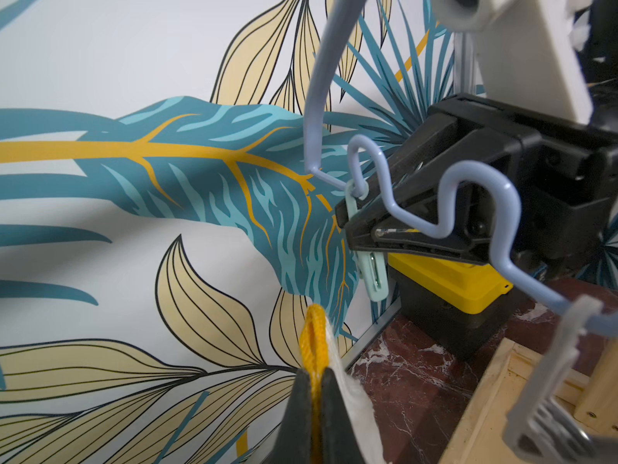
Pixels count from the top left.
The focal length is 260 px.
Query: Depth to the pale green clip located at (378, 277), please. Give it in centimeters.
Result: Around 15.7 cm.
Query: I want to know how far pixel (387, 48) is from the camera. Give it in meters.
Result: Around 0.419 m.
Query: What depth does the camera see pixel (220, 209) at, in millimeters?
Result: Around 311 mm.
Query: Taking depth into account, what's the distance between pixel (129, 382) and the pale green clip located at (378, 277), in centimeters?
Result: Around 29.9 cm.
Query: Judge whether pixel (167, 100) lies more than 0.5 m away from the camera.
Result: No.
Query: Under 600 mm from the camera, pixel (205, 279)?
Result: Yes.
